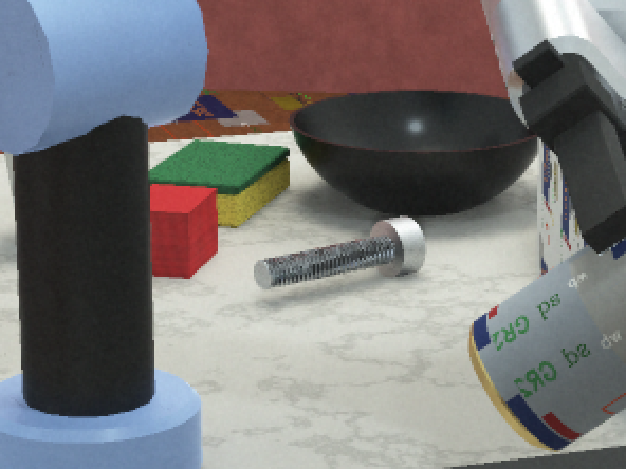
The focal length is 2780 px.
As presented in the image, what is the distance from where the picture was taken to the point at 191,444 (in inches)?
46.15

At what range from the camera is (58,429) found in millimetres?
1145

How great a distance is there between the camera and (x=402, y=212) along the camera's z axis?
5.156ft

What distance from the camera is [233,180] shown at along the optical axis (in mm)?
1560

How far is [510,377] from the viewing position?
36.16 inches

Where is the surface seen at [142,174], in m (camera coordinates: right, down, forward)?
(-0.069, -0.025, 1.148)

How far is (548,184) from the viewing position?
1.37 meters

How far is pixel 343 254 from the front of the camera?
1.44m

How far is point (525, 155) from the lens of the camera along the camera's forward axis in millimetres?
1560

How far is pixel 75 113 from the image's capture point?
1107 millimetres
